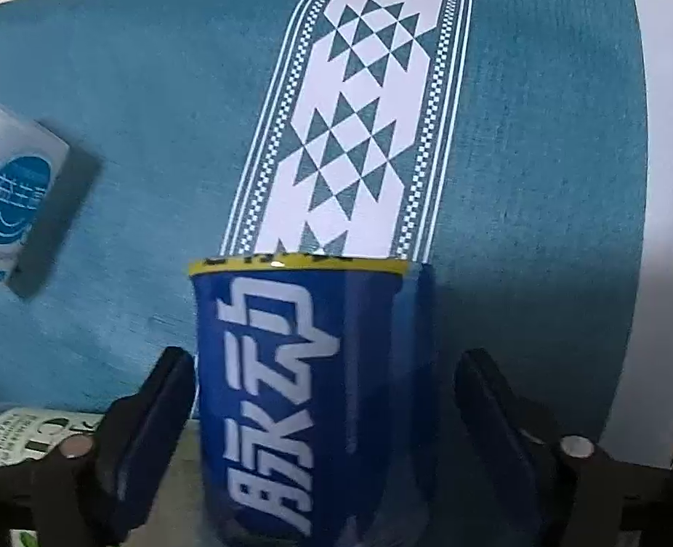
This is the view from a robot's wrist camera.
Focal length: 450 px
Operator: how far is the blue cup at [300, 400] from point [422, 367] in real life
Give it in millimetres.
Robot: My estimate is 29mm.
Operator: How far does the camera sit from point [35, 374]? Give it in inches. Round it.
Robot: It's about 7in away.
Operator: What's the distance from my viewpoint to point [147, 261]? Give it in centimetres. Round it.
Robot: About 16cm.
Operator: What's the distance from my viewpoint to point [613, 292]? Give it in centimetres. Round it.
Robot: 13cm from the camera.
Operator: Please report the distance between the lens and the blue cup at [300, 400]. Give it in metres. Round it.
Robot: The camera is 0.08m from the blue cup at [300, 400].
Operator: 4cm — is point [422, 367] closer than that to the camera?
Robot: Nope
